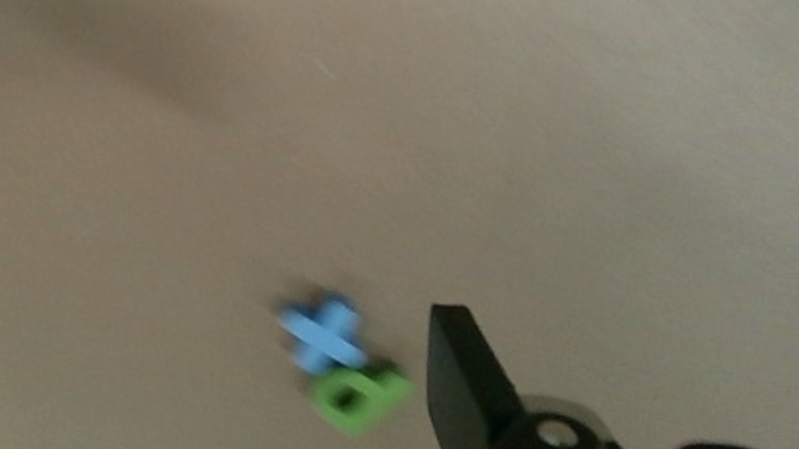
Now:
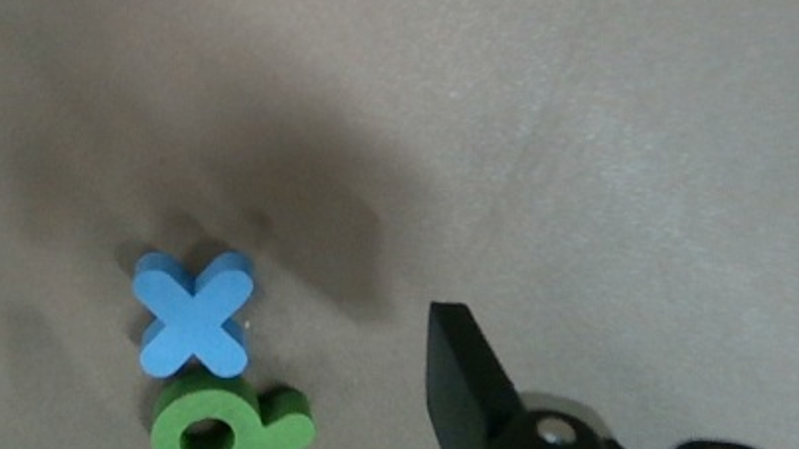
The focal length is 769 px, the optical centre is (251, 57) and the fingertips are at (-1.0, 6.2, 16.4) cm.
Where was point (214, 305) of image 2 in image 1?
[333, 327]
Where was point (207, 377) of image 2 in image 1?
[339, 365]
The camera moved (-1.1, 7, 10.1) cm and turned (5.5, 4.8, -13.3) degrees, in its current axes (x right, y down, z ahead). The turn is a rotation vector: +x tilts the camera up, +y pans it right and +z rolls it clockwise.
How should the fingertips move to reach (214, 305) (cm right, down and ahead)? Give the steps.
Match in image 1: (333, 327)
Lens distortion: small
Without the rotation = (333, 327) rotated by (-5.5, -4.8, 13.3) degrees = (195, 417)
Shift in y = 417 − 305 = 112 px
Pixels from centre = 417 − 57 = 360 px
Depth = (focal length × move down − pixels from centre × move ahead) ÷ shift = (769 × 7 − 360 × 10.1) ÷ 112 = (5383 − 3636) ÷ 112 = 1747 ÷ 112 = 15.6 cm
Right of the camera = (x − centre x) × depth ÷ focal length = (214 − 251) × 15.6 ÷ 769 = -0.8 cm
Down from the camera = (y − centre y) × depth ÷ focal length = (305 − 57) × 15.6 ÷ 769 = 5.0 cm
Offset = (right, down, depth) − fingertips = (-0.8, 5.0, 15.6) − (-1.0, 6.2, 16.4) = (0.2, -1.2, -0.8) cm
Between the fingers? maybe
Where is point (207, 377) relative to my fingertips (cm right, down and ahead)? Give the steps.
Match in image 1: (339, 365)
Lens distortion: small
Without the rotation = (339, 365) rotated by (-5.5, -4.8, 13.3) degrees = (192, 458)
Shift in y = 458 − 377 = 81 px
Pixels from centre = 458 − 57 = 401 px
Depth = (focal length × move down − pixels from centre × move ahead) ÷ shift = (769 × 7 − 401 × 10.1) ÷ 81 = (5383 − 4050.1) ÷ 81 = 1332.9 ÷ 81 = 16.5 cm
Right of the camera = (x − centre x) × depth ÷ focal length = (207 − 251) × 16.5 ÷ 769 = -0.9 cm
Down from the camera = (y − centre y) × depth ÷ focal length = (377 − 57) × 16.5 ÷ 769 = 6.9 cm
Offset = (right, down, depth) − fingertips = (-0.9, 6.9, 16.5) − (-1.0, 6.2, 16.4) = (0.1, 0.7, 0.1) cm
Between the fingers? yes
